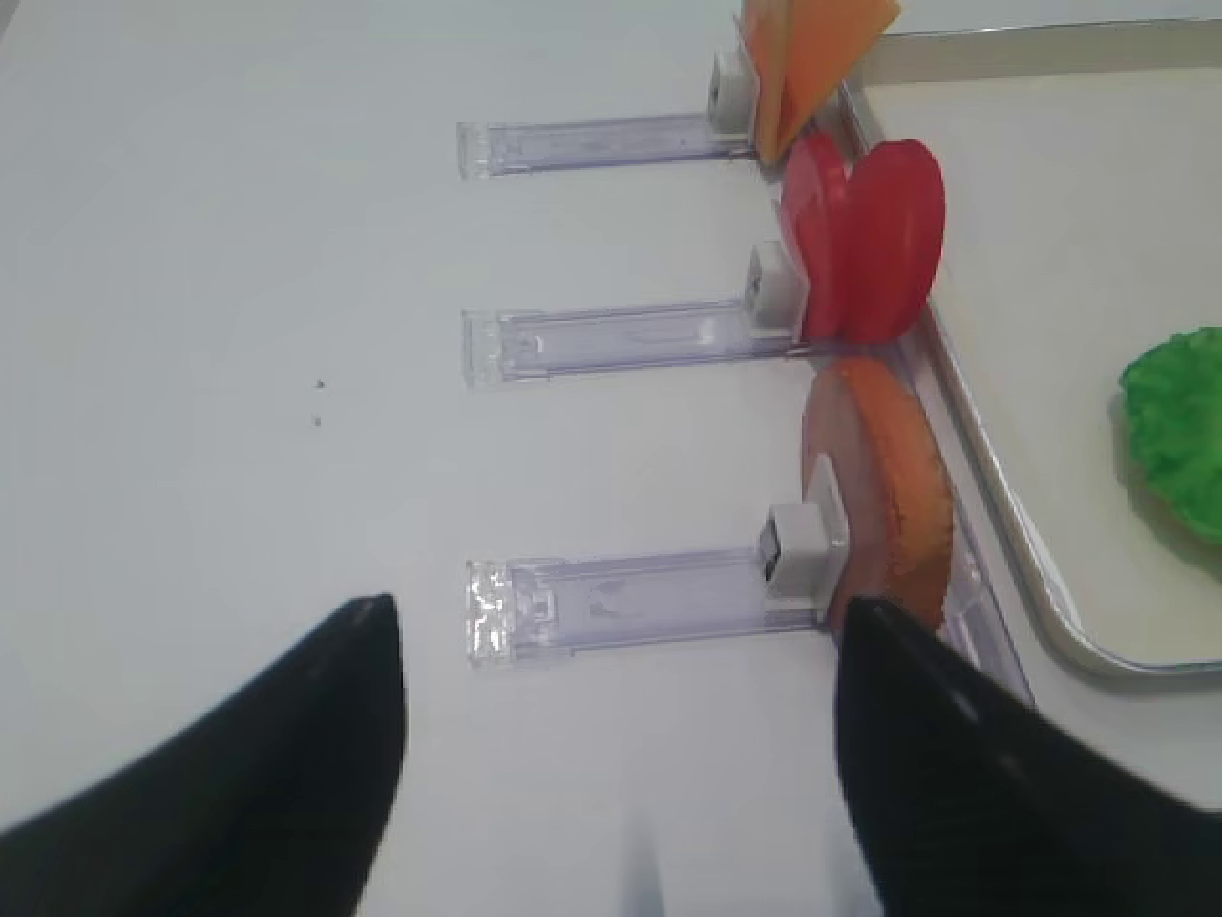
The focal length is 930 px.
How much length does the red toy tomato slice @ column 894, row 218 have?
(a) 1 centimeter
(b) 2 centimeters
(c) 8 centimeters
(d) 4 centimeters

(c) 8 centimeters

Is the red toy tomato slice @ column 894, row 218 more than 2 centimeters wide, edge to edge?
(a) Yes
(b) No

(a) Yes

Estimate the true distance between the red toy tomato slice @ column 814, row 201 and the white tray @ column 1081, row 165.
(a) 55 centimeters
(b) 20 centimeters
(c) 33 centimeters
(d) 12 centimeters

(b) 20 centimeters

